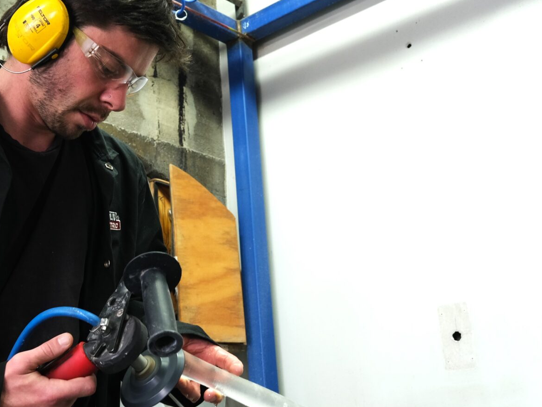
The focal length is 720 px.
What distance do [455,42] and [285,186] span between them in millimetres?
947

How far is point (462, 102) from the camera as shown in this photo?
2808 mm

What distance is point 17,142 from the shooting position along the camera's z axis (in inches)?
50.9

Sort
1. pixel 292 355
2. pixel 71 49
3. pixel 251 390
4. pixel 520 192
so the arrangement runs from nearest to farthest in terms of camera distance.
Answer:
1. pixel 251 390
2. pixel 71 49
3. pixel 520 192
4. pixel 292 355

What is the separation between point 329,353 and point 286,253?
0.47 metres

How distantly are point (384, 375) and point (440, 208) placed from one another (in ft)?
2.18

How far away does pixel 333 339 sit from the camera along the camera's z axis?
3.01 m

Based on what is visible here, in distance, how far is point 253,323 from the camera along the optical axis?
313 cm

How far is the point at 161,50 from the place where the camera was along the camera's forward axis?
137 cm

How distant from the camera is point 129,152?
155 centimetres

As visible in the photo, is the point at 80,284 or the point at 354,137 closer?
the point at 80,284

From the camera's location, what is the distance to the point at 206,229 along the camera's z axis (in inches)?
120

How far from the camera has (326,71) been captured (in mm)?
3223

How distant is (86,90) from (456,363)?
1870mm

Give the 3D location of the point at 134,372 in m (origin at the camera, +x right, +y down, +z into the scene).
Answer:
(-0.19, 0.23, 0.97)

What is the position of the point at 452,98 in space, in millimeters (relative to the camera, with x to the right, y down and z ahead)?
(681, -399, 2831)

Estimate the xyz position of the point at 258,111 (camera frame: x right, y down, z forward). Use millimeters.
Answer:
(-63, -443, 3473)

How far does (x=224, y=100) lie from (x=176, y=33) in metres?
2.24

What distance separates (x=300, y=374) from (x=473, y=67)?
141 centimetres

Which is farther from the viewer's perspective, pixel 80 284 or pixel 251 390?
pixel 80 284

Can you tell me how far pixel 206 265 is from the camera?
9.78ft

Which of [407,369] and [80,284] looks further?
[407,369]

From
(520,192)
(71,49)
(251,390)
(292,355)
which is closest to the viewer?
(251,390)
